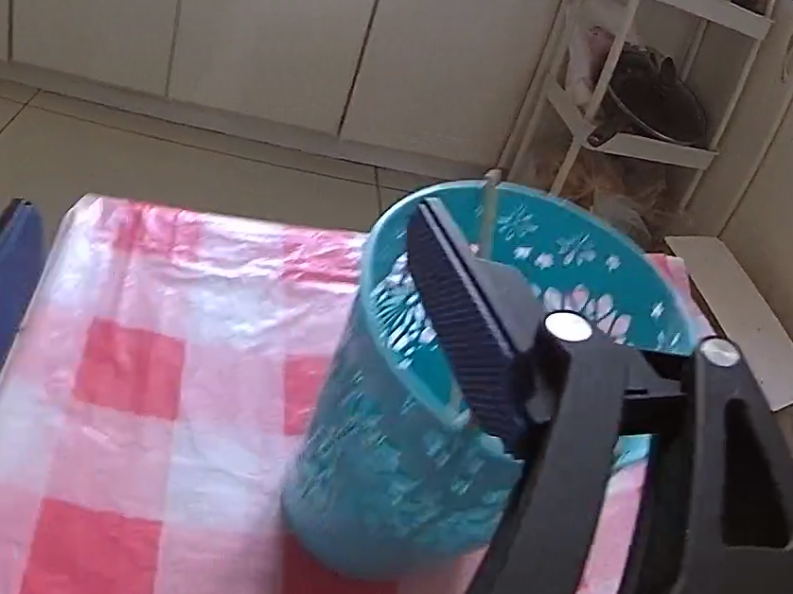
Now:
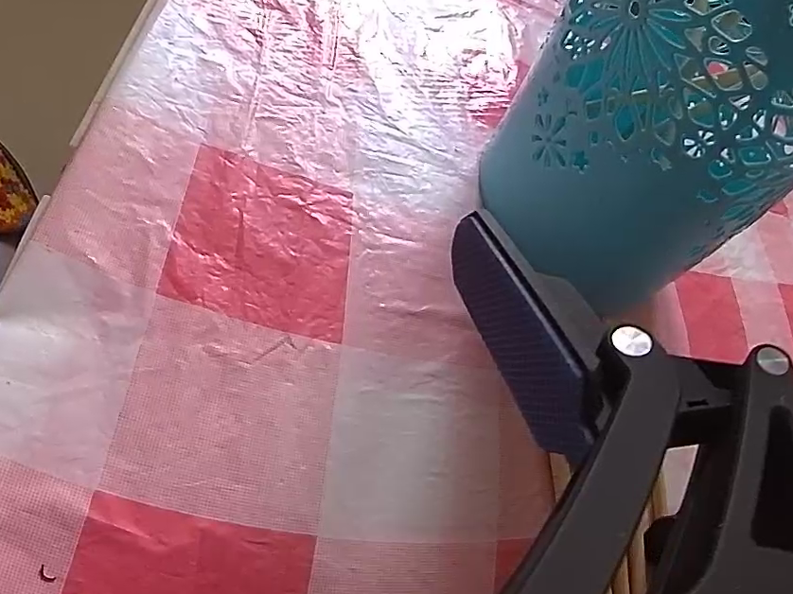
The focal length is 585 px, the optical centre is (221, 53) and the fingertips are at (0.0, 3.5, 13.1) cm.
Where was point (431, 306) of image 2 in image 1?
out of view
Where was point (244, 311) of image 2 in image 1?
out of view
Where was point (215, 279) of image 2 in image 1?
[57, 590]
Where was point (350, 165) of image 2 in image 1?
[161, 499]
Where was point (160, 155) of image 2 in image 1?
[13, 508]
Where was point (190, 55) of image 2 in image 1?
[34, 424]
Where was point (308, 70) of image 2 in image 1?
[130, 419]
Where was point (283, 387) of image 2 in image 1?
out of view
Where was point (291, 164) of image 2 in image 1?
[112, 505]
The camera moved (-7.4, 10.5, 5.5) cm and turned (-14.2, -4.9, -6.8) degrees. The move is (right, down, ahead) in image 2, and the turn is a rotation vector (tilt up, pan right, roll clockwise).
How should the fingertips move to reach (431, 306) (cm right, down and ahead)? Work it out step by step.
Match in image 1: out of view, so can't triangulate
Depth ≈ 16.5 cm
Right of the camera ≈ 6.7 cm
Down from the camera ≈ 8.1 cm
Offset = (right, down, depth) − fingertips = (6.7, 8.1, 16.5) − (0.0, 3.5, 13.1) = (6.7, 4.6, 3.4) cm
Between the fingers? no
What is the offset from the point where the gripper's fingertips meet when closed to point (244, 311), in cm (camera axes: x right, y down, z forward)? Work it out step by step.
Match in image 1: out of view, so can't triangulate
Depth ≈ 15.1 cm
Right of the camera ≈ 0.6 cm
Down from the camera ≈ 7.2 cm
Offset = (right, down, depth) − fingertips = (0.6, 7.2, 15.1) − (0.0, 3.5, 13.1) = (0.6, 3.7, 2.0) cm
Between the fingers? no
